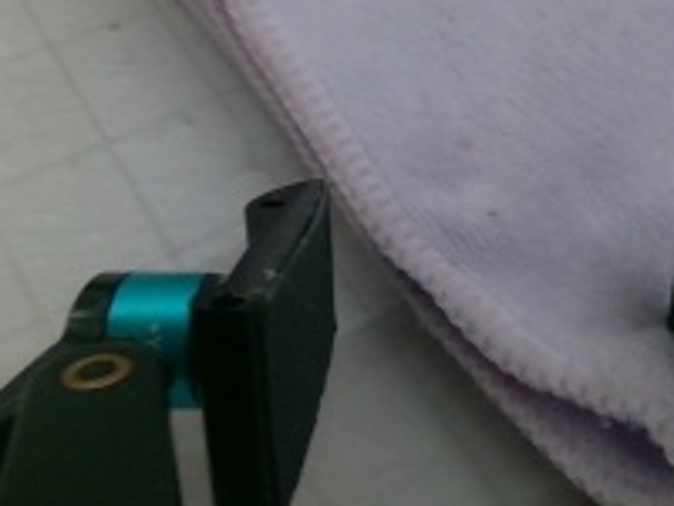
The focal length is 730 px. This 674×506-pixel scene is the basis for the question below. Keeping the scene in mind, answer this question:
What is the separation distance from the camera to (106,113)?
0.13 m

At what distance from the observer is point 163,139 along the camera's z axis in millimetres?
126

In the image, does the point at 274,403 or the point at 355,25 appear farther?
the point at 355,25

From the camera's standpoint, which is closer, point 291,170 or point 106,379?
point 106,379

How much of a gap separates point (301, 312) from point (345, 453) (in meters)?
0.03

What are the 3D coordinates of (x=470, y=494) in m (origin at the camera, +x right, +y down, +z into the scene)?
(0.019, 0.033, 0.102)

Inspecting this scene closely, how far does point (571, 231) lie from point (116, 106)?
0.08 metres

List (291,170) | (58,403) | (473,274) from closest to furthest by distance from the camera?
(58,403)
(473,274)
(291,170)

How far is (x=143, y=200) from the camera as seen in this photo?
121 millimetres

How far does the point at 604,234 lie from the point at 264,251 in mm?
51

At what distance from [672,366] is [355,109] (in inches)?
2.19

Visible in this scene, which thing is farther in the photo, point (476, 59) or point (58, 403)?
point (476, 59)

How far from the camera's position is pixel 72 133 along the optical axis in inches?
4.95

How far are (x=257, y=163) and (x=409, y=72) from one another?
0.097 ft

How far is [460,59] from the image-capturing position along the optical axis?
0.12m

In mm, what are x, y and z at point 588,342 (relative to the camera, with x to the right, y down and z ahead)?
(31, 11, 87)

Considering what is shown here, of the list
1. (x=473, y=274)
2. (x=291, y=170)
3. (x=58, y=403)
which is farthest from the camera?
(x=291, y=170)

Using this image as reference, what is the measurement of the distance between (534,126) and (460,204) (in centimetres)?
2.3

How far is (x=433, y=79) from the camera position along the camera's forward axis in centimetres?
11.4

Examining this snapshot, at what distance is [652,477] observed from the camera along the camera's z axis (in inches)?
3.16

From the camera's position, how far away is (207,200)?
0.398 feet

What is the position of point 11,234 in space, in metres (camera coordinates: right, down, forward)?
(-0.048, -0.003, 0.117)

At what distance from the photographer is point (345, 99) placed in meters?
0.11
